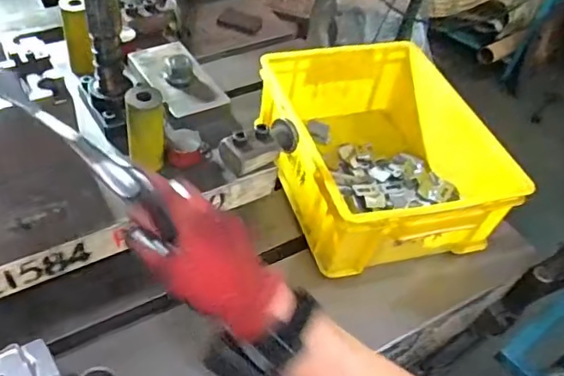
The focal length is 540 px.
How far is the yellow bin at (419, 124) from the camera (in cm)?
78.0
